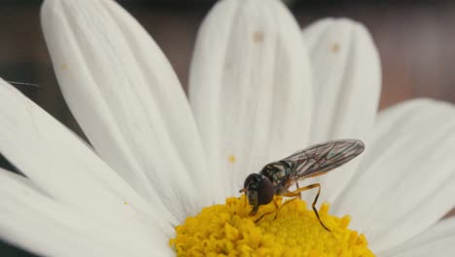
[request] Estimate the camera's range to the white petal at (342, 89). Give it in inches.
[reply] 3.1 in
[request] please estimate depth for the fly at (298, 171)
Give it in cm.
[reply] 6.6 cm
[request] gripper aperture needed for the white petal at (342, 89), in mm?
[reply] 5 mm
